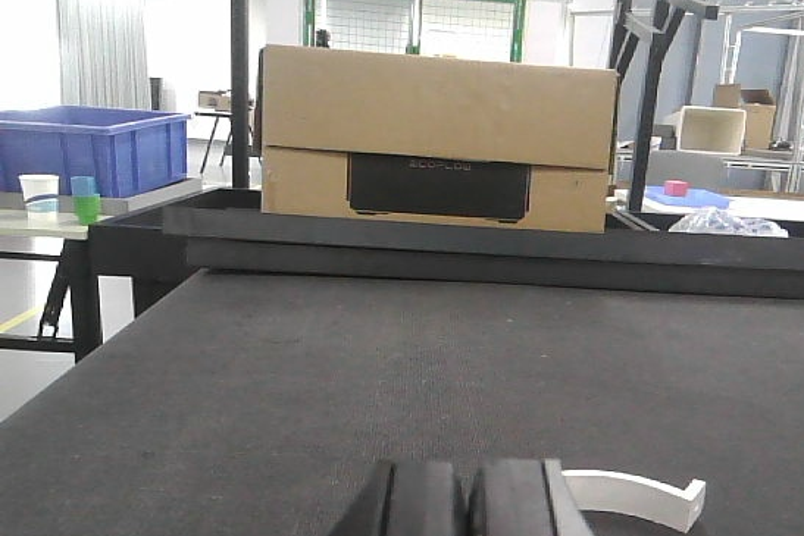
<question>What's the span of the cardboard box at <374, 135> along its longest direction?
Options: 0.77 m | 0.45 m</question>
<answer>0.45 m</answer>
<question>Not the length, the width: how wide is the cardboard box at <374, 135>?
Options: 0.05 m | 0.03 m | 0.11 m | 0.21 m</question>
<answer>0.21 m</answer>
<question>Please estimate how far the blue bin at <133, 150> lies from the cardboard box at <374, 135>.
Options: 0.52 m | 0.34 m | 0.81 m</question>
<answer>0.81 m</answer>
